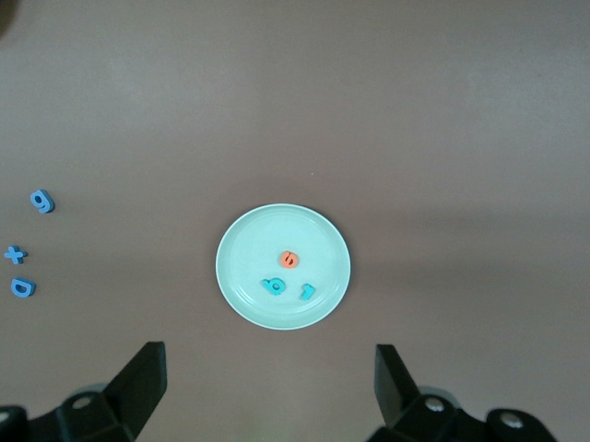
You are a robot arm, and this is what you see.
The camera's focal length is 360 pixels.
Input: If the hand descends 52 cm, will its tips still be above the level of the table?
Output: no
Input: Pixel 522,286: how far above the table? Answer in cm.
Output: 0.0
